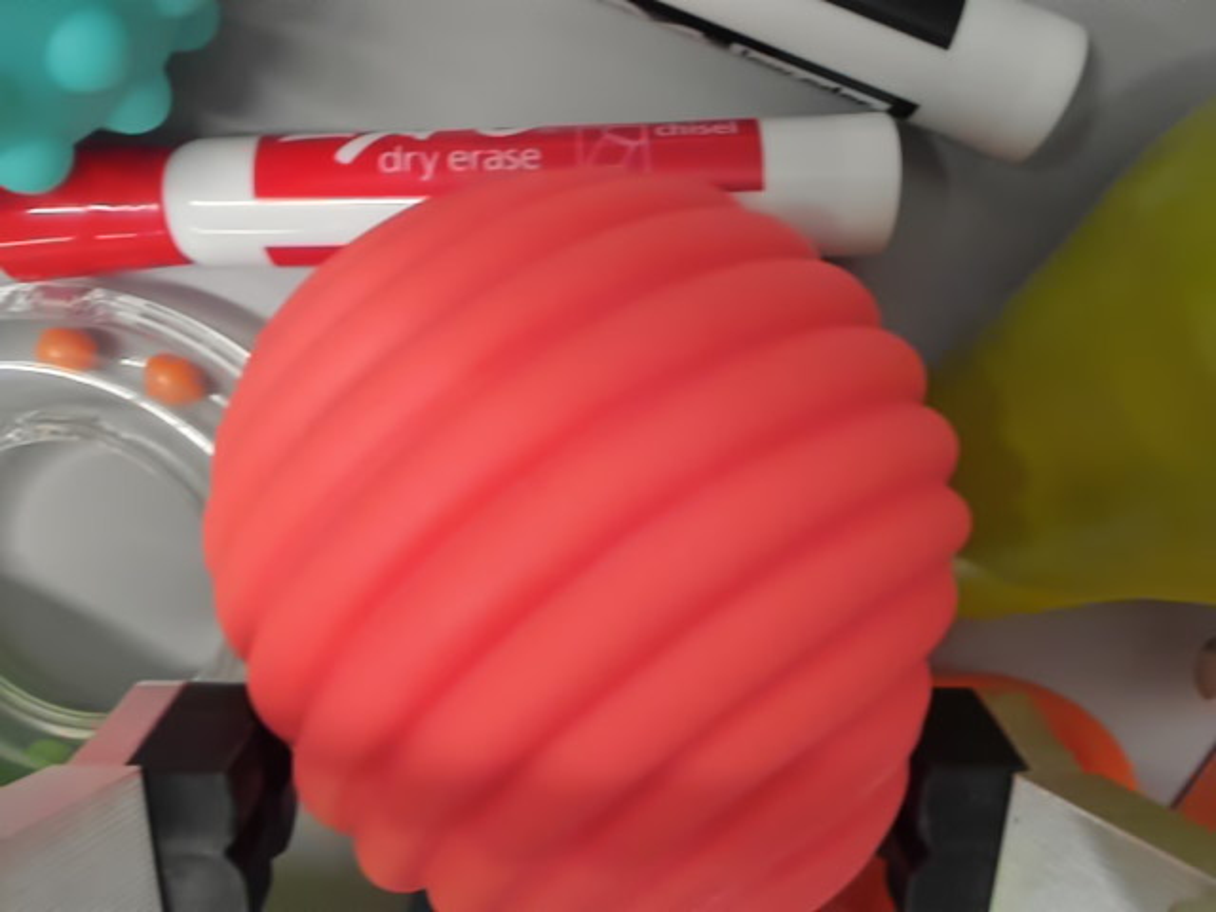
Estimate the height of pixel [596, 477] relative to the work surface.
2.8 inches
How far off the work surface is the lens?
5.5 inches
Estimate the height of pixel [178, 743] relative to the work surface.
2.1 inches
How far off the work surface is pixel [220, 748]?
2.2 inches
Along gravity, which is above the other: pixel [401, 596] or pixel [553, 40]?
pixel [401, 596]
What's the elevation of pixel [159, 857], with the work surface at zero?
2.3 inches
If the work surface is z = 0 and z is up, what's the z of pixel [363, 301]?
2.3 inches
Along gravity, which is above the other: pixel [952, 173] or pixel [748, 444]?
pixel [748, 444]
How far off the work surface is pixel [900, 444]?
2.4 inches
